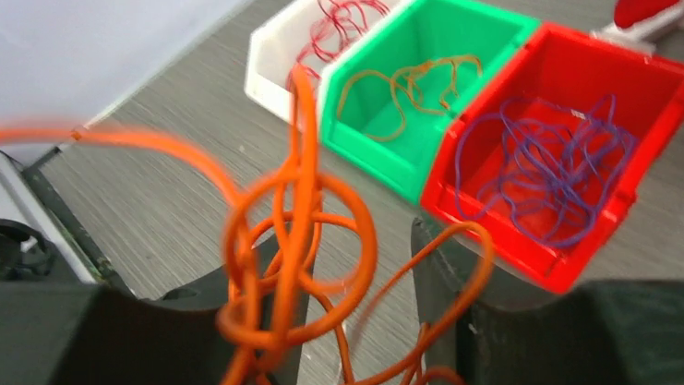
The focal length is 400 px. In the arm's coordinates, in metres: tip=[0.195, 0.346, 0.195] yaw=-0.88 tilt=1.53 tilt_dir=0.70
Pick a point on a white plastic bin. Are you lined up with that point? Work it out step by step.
White plastic bin: pixel (280, 38)
Where the gripper would land if lowered straight down: (418, 344)
Offset right in the image ≈ -0.114 m
Offset up in the image ≈ 0.295 m
Image right, in the arm's axes = (cos(yaw), sin(yaw)) = (cos(-0.88), sin(-0.88)) = (0.637, -0.771)
Image up, in the arm's axes = (-sin(yaw), cos(yaw)) = (0.771, 0.637)
Move = offset right × image right + offset up × image up = -0.114 × (0.637, -0.771) + 0.295 × (0.771, 0.637) = (0.155, 0.276) m
New position = tip + move = (0.195, 0.346) + (0.155, 0.276) = (0.350, 0.622) m
Distance to move = √(0.155² + 0.276²) = 0.317 m
Lined up (within 0.02 m)? 0.317 ≥ 0.02, so no
